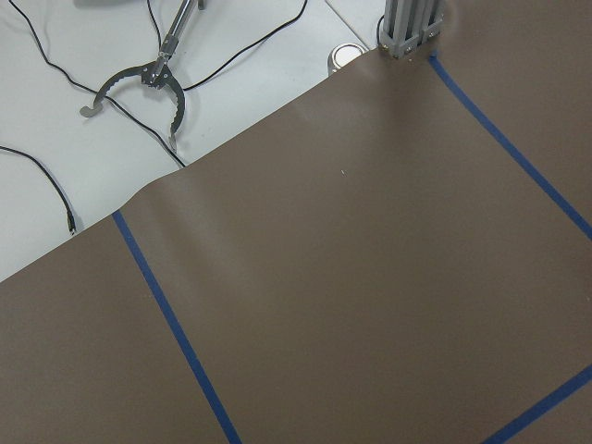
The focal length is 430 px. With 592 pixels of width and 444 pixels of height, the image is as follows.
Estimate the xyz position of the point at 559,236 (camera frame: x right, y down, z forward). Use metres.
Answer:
(0.262, 0.012, 0.426)

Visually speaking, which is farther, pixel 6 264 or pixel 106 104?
pixel 106 104

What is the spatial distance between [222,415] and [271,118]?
0.32 m

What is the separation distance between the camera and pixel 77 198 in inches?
24.41

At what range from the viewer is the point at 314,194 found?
469 millimetres

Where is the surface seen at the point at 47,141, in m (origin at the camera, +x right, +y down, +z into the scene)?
(-0.379, -0.125, 0.654)

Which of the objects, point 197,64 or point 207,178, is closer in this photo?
point 207,178

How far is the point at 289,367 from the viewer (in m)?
0.42

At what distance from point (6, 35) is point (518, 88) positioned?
805 millimetres

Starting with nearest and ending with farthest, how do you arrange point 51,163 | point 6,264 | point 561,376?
1. point 561,376
2. point 6,264
3. point 51,163

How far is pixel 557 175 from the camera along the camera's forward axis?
0.44 m

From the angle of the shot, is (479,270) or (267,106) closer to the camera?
(479,270)

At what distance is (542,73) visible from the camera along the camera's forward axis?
0.48 meters

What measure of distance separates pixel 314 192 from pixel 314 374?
0.615 ft

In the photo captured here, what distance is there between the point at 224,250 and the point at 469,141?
11.42 inches

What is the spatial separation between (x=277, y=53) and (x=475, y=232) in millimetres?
408

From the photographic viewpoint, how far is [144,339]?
0.44 metres

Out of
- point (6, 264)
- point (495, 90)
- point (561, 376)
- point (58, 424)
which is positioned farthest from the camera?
point (6, 264)

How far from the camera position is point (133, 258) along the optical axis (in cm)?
47.0

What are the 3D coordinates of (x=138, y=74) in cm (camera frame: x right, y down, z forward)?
(-23.9, -22.6, 64.9)

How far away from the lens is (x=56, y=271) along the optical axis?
1.560 ft

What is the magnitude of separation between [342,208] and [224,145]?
0.16m

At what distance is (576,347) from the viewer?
394mm
